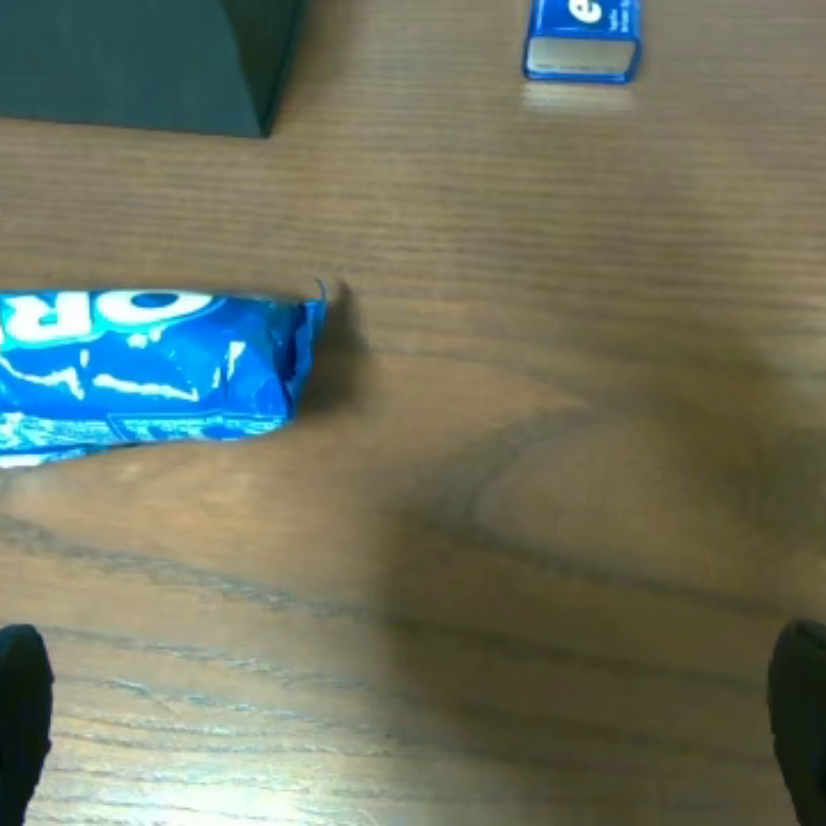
[INFO] finger-to-blue snack packet at pixel (10, 379) gap (millimeters): 137
[INFO] the small blue packet at pixel (581, 47) forward distance from tips along the gripper's axis (millimeters): 208
[INFO] offset from gripper axis to the small blue packet at pixel (581, 47) (millimeters; count left and up as positive): -60, 79
